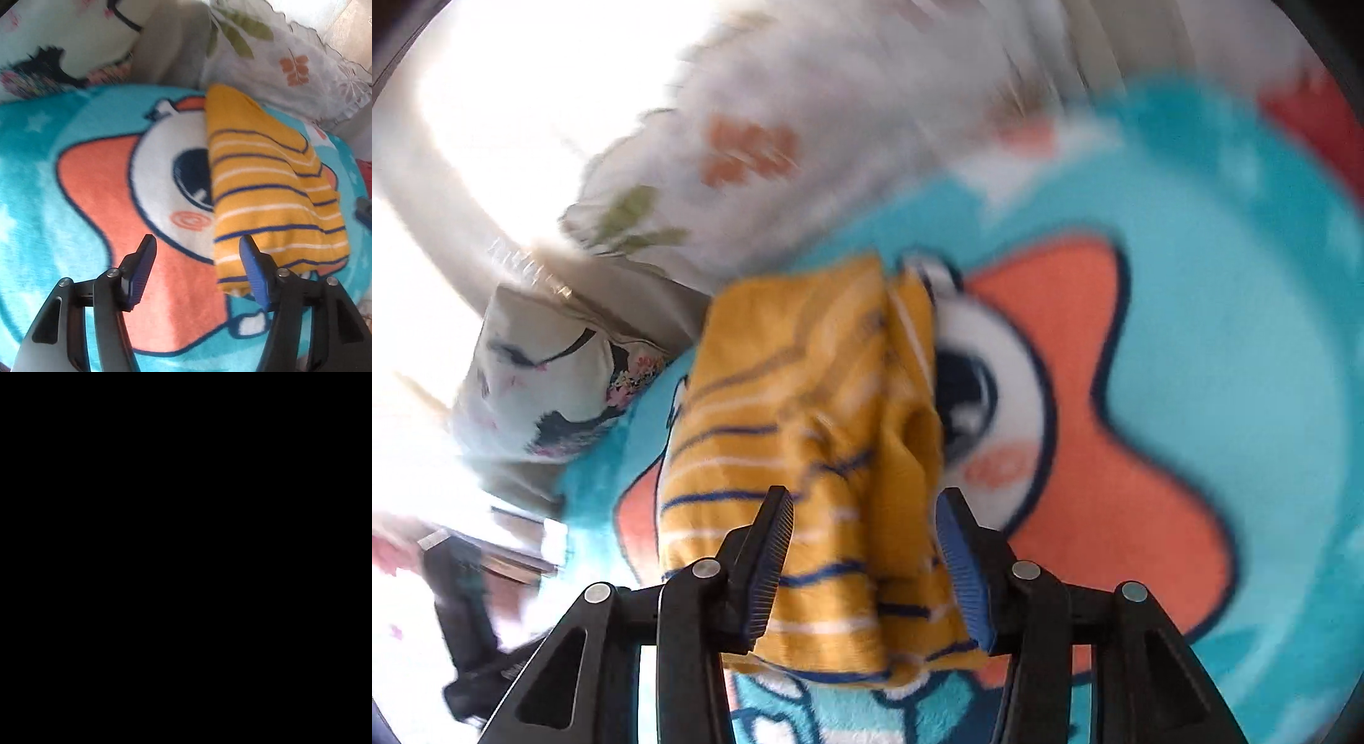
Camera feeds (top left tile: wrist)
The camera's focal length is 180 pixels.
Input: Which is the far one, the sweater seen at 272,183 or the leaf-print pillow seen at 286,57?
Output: The leaf-print pillow
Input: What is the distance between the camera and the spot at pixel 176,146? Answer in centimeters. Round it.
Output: Approx. 24 cm
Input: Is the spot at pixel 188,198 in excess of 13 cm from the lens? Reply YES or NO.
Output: YES
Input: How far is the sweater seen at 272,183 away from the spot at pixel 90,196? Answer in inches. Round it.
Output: Approx. 8 in
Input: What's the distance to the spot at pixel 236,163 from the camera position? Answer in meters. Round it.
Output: Approx. 0.19 m
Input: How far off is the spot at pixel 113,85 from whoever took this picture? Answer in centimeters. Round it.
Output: Approx. 27 cm
